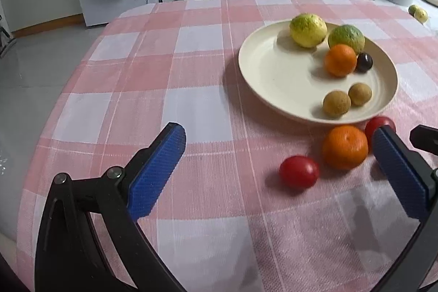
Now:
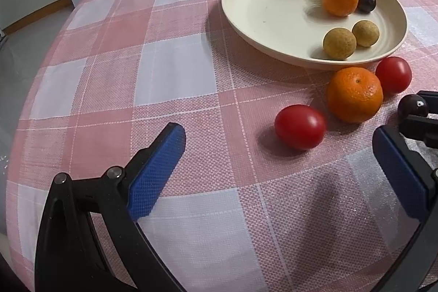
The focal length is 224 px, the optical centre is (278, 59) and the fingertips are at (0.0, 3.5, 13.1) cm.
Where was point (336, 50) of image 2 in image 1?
[333, 109]
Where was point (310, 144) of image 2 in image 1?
[306, 185]
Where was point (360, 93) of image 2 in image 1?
[348, 148]
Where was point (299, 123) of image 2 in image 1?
[298, 169]
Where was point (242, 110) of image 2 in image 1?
[253, 156]
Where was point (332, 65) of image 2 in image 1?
[328, 124]
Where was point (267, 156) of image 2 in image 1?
[272, 193]
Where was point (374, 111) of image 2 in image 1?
[360, 161]
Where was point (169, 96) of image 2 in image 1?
[191, 139]
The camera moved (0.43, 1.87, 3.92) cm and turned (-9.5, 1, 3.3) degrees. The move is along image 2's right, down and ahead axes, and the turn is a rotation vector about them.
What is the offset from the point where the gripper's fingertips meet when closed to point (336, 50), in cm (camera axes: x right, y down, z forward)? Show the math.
In image 1: (333, 109)
Lens distortion: too large to triangulate
Depth ≈ 18.0 cm
Right of the camera ≈ 4.8 cm
Down from the camera ≈ -0.8 cm
From the fingertips = (right, down, depth) - fingertips = (4.8, -0.8, 18.0) - (0.0, 3.5, 13.1) = (4.8, -4.3, 4.9) cm
Would the fingertips close on that exact spot? no
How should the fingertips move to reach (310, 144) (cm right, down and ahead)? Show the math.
In image 1: (306, 185)
Lens distortion: too large to triangulate
Depth ≈ 12.7 cm
Right of the camera ≈ 1.9 cm
Down from the camera ≈ 5.1 cm
From the fingertips = (right, down, depth) - fingertips = (1.9, 5.1, 12.7) - (0.0, 3.5, 13.1) = (1.9, 1.6, -0.4) cm
Would the fingertips close on that exact spot? maybe
